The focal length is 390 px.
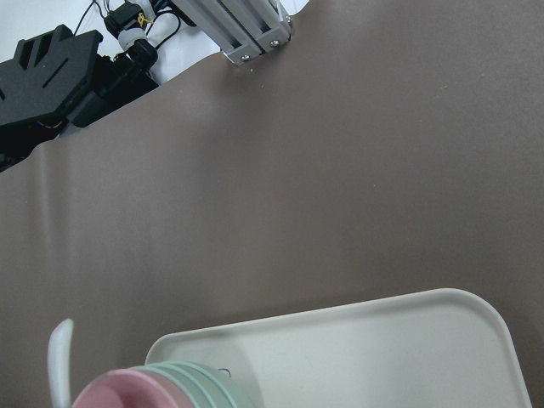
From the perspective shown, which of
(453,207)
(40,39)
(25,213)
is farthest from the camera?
(40,39)

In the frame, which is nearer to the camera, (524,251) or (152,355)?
(524,251)

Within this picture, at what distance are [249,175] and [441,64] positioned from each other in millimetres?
189

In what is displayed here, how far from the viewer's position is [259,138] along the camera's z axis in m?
0.379

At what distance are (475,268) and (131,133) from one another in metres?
0.388

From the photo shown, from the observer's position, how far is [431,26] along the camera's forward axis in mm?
323

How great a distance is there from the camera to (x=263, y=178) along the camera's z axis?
1.205 feet

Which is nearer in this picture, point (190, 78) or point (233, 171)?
point (233, 171)

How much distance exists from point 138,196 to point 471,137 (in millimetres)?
335

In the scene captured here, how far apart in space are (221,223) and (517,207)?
244mm

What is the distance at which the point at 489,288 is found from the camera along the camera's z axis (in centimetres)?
26.4

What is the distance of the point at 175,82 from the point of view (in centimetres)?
45.1

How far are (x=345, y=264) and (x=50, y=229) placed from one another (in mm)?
391

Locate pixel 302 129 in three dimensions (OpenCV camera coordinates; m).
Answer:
(0.027, -0.067, 0.359)

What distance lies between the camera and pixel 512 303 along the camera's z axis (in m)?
0.256

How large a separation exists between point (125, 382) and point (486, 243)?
26.3cm

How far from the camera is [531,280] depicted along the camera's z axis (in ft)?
0.832

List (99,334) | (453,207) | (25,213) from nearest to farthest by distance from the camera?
(453,207) < (99,334) < (25,213)

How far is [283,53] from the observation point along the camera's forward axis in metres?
0.386

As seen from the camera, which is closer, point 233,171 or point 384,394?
point 384,394

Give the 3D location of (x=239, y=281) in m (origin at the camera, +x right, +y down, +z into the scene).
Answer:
(-0.031, 0.072, 0.356)

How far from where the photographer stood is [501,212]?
271 millimetres

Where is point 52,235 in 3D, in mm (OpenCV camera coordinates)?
(-280, 41, 498)
